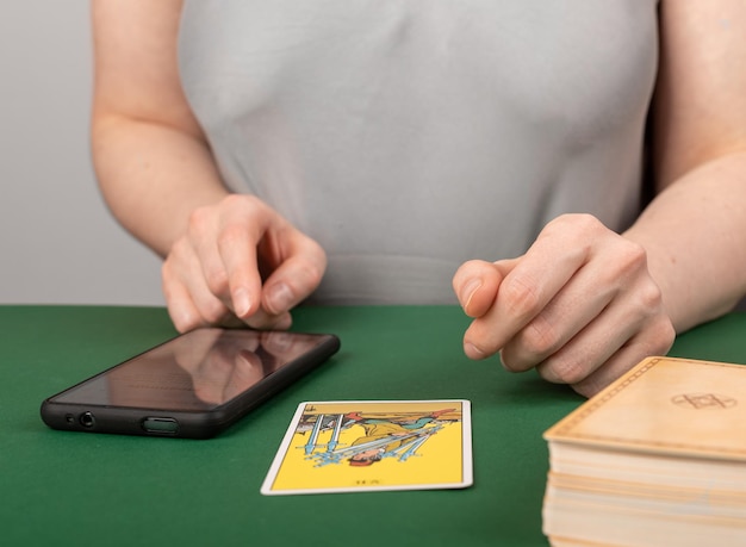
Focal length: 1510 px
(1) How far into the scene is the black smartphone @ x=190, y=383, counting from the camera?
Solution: 60.3 cm
